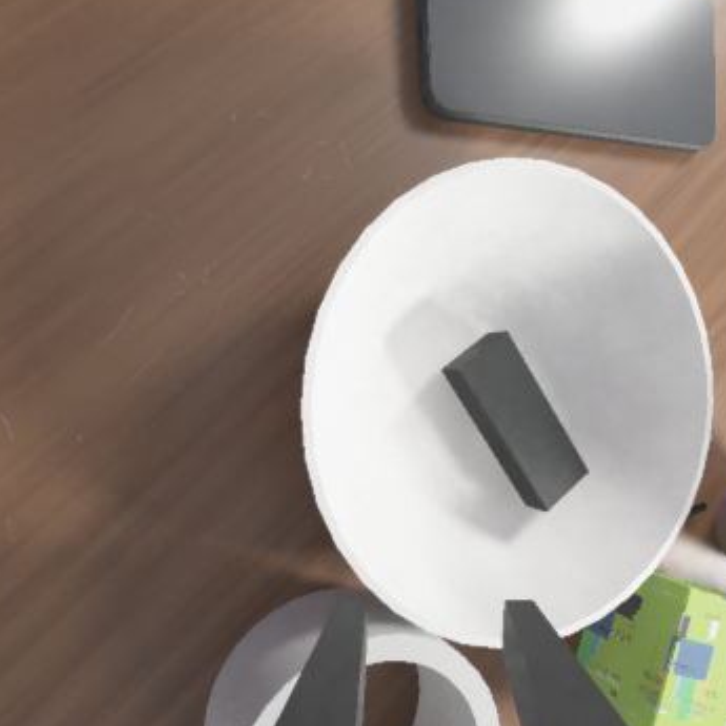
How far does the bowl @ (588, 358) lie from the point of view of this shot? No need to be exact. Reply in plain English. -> It's about 275 mm away.
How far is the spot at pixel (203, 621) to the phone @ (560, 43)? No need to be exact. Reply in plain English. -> 268 mm
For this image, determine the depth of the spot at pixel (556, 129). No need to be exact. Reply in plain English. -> Depth: 272 mm.
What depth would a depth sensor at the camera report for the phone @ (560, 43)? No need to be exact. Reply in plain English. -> It's 271 mm away.
